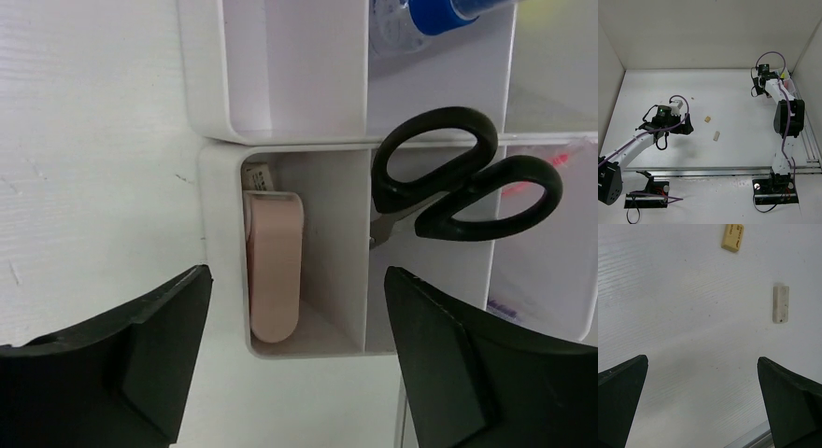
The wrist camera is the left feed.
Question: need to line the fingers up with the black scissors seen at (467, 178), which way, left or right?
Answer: Going by the photo, right.

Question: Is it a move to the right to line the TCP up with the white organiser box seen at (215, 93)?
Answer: no

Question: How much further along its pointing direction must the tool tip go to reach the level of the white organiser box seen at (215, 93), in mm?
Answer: Around 52 mm forward.

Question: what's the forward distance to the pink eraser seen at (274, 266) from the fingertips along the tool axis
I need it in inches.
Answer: 0.4 in ahead.

